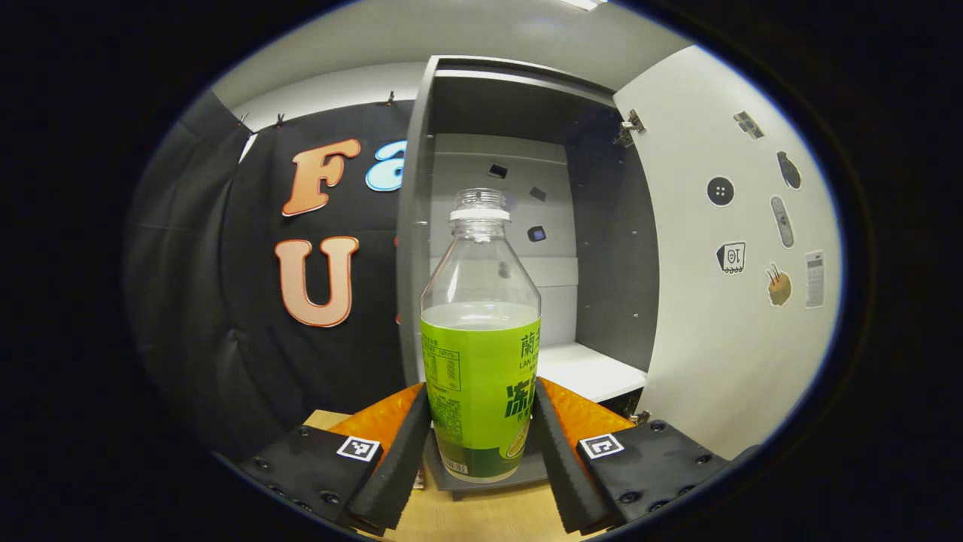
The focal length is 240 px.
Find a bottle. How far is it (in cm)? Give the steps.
Pixel: (479, 296)
Endpoints: (422, 335), (539, 335)
Apparent size = 539 - 422 = 117 px
Actual size ≈ 5.4 cm
Distance from the camera = focal length × actual size / apparent size = 240 × 5.4 / 117 = 11.1 cm
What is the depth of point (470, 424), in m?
0.097
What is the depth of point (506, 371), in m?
0.097
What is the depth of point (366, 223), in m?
0.612
